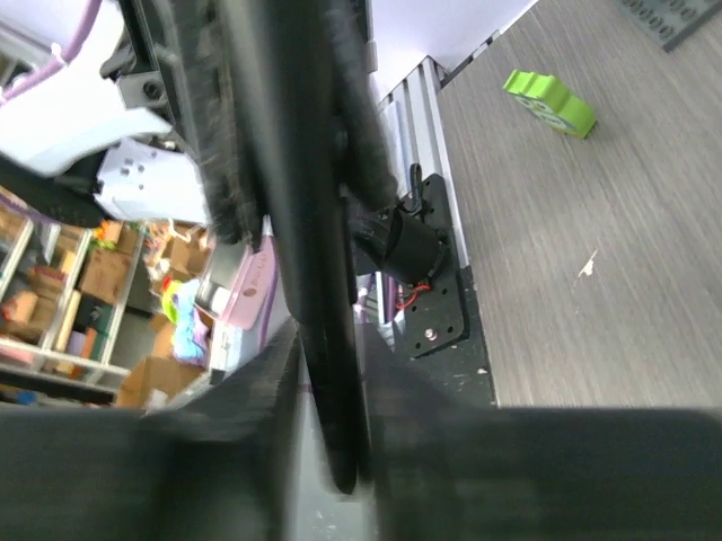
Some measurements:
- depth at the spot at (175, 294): 116.5 in
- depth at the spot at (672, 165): 13.4 in
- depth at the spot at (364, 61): 3.4 in
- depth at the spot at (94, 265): 143.4 in
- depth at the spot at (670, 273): 12.5 in
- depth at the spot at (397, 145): 24.9 in
